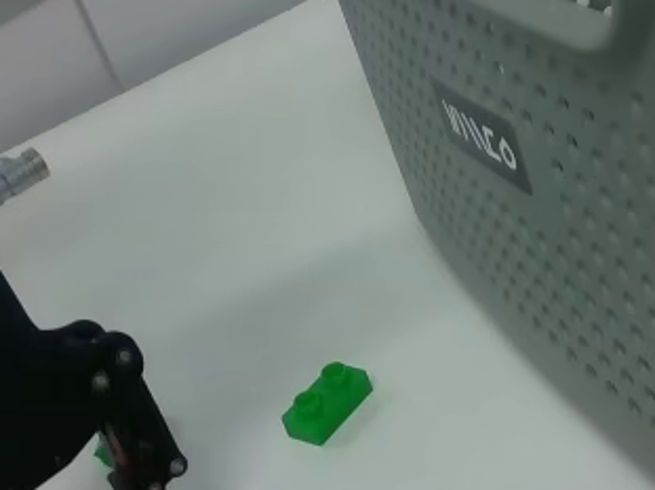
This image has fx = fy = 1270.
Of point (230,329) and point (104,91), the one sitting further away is point (104,91).
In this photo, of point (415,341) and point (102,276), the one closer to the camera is point (415,341).
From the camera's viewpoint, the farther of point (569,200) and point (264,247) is point (264,247).
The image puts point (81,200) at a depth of 67.6 cm.
